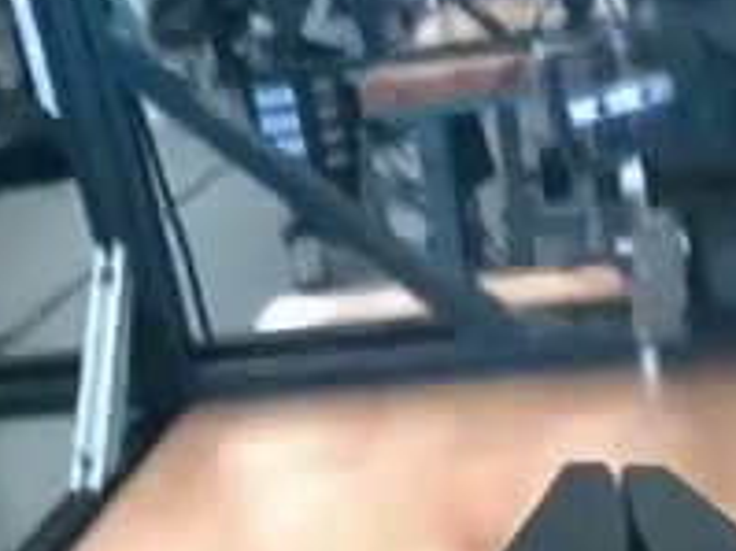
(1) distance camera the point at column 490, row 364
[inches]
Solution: Roughly 31.3 inches from the viewpoint.
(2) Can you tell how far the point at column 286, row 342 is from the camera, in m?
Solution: Looks like 0.845 metres.
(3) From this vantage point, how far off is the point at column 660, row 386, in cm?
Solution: The camera is 73.9 centimetres from the point at column 660, row 386.
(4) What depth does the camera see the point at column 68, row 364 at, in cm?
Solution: It's about 86.5 centimetres away.
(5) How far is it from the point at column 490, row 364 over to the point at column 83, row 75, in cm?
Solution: Roughly 31.0 centimetres.
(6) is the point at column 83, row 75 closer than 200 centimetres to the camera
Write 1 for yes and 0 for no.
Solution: 1
